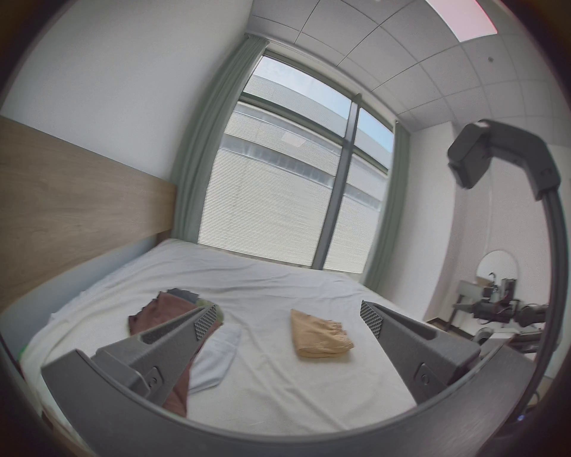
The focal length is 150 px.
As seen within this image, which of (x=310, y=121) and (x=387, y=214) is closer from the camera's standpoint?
(x=310, y=121)

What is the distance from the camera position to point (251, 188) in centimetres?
150.7

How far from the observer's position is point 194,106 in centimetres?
103.1

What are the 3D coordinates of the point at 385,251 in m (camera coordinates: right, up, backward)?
(1.388, -0.310, -1.911)

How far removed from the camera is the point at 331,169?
179.5 centimetres

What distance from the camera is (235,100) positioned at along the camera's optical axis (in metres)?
1.173

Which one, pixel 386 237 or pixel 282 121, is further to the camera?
pixel 386 237

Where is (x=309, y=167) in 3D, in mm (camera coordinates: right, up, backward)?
(279, 704, -1696)

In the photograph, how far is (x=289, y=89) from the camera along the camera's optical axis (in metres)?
1.474

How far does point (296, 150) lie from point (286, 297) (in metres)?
1.493

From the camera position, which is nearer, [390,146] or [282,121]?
[282,121]

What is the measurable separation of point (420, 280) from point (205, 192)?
8.573 feet

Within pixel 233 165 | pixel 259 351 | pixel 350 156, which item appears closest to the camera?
pixel 259 351

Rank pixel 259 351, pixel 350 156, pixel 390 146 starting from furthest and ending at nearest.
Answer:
pixel 390 146 > pixel 350 156 > pixel 259 351

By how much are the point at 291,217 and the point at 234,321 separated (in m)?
1.283

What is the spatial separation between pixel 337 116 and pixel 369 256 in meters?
1.929

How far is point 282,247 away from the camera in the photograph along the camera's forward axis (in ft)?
5.571

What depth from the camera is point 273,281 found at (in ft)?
3.443

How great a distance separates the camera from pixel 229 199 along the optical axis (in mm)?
1445

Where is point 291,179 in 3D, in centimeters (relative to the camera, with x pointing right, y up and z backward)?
(6.4, 54.1, -164.0)

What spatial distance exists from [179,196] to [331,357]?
59.16 inches

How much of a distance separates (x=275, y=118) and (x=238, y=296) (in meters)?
1.745

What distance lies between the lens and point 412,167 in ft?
6.256
